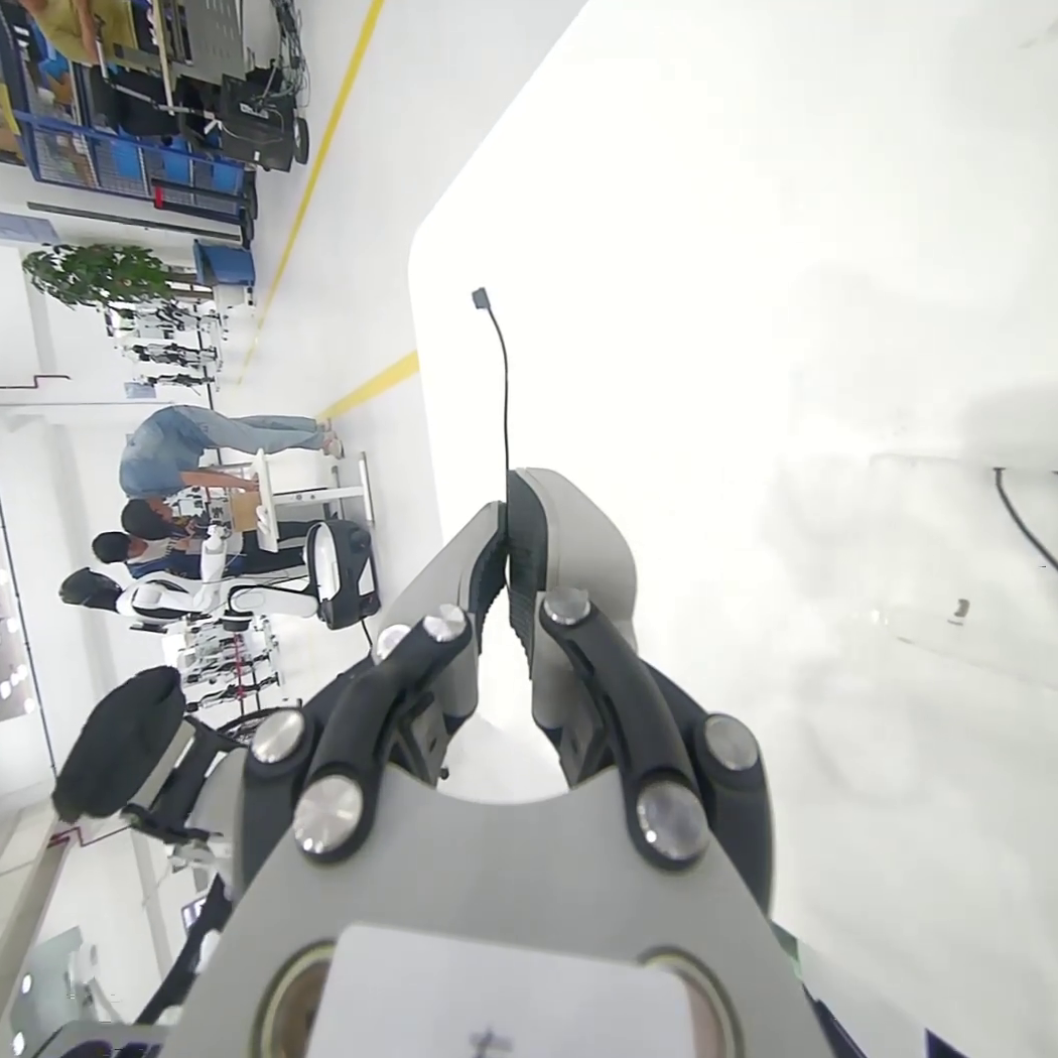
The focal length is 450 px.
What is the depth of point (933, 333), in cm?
17.9
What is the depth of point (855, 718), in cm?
22.0
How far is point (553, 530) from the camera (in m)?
0.10
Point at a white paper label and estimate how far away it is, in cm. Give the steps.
Location: (405, 996)
Edge pixels: (323, 994), (685, 994)
Apparent size = 685 - 323 = 362 px
Physical size ≈ 3.5 cm
Depth = focal length × physical size / apparent size = 450 × 3.5 / 362 = 4.4 cm
